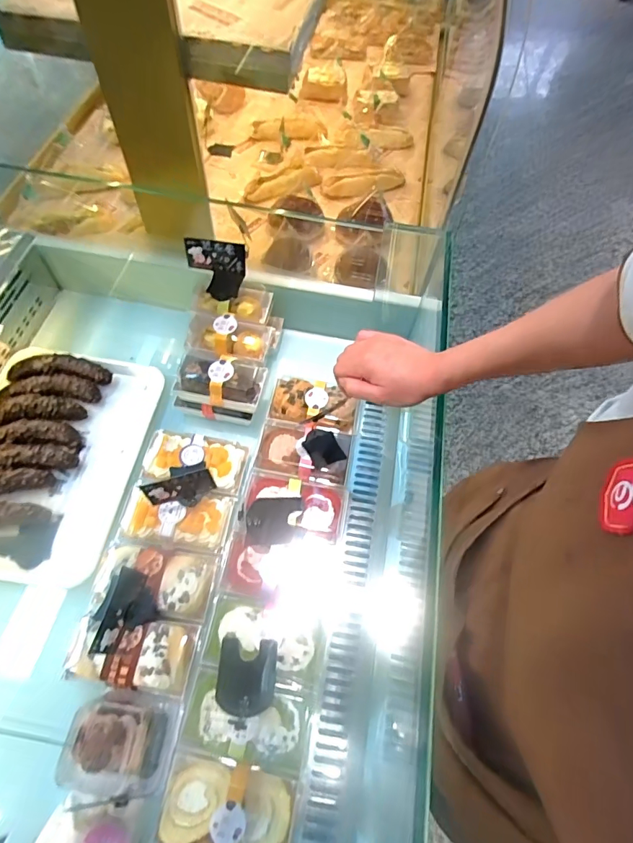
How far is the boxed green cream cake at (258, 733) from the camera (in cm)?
54.0
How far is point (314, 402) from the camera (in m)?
0.734
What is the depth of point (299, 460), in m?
0.692
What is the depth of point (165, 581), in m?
0.589
